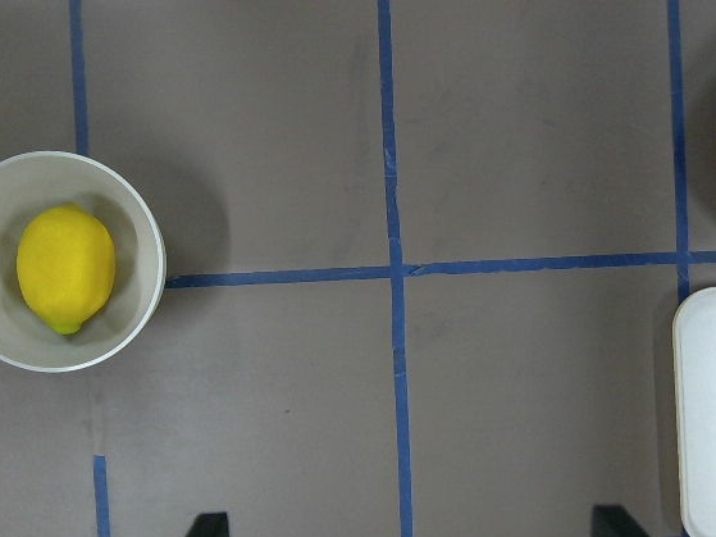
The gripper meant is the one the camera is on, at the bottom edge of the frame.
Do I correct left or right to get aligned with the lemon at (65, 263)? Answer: left
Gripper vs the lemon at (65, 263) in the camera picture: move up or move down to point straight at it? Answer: up
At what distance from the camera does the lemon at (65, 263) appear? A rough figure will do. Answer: 415 mm
